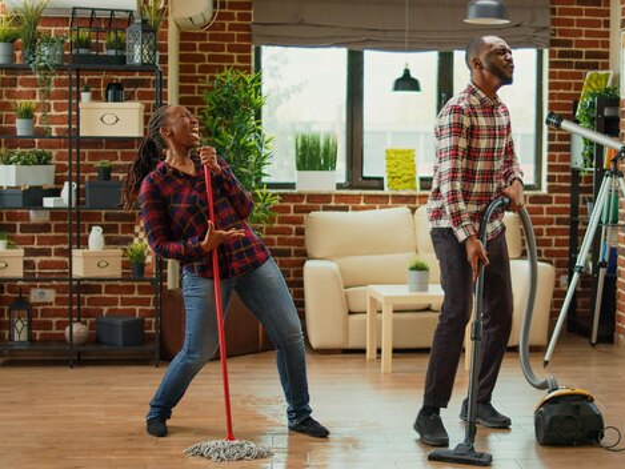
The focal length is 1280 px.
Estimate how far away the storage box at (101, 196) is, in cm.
761.3
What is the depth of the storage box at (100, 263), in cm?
765.2
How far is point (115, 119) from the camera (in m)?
7.590
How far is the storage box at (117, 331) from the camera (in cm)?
773.8
